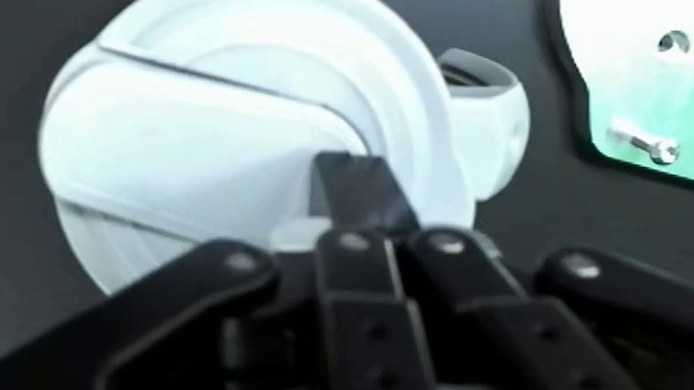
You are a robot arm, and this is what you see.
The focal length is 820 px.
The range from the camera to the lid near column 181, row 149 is 16.5 centimetres.
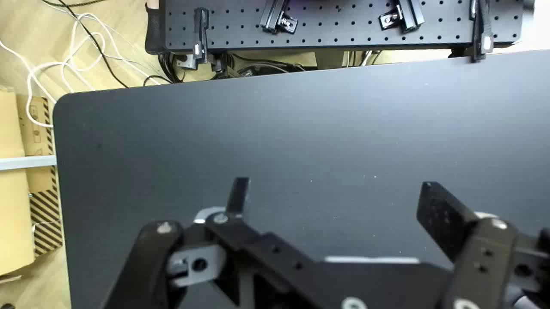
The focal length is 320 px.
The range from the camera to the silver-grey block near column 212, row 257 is 11.5 centimetres.
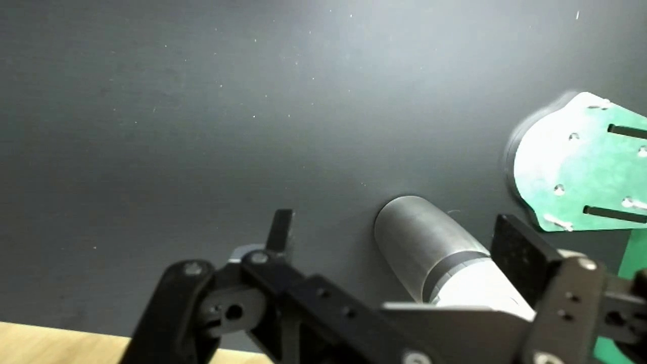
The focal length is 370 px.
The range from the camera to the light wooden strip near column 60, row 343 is 132.4 centimetres.
